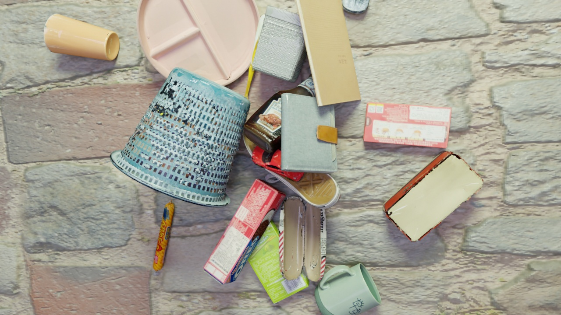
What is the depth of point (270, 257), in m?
0.811
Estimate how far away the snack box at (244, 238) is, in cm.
78.5
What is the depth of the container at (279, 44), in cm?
74.6
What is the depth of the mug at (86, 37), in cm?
81.6
